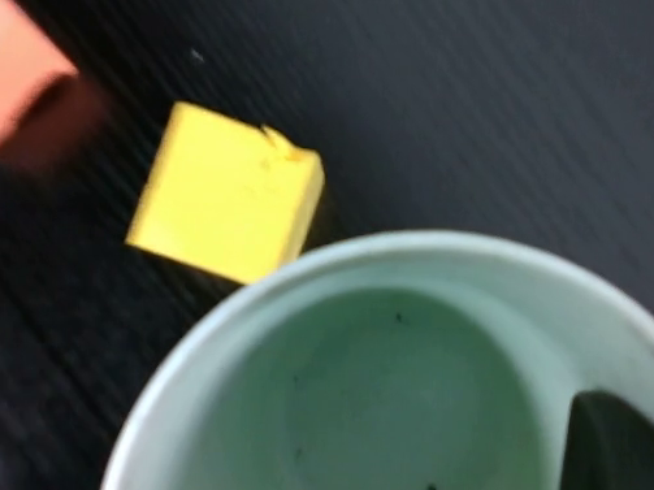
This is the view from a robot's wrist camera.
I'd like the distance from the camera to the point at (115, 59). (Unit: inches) around 9.6 inches
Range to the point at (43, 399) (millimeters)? around 234 millimeters
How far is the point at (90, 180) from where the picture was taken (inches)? around 9.5 inches
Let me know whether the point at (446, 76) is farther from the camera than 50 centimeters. no
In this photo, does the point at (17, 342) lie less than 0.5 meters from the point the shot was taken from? yes
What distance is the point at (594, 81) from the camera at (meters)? around 0.250 meters
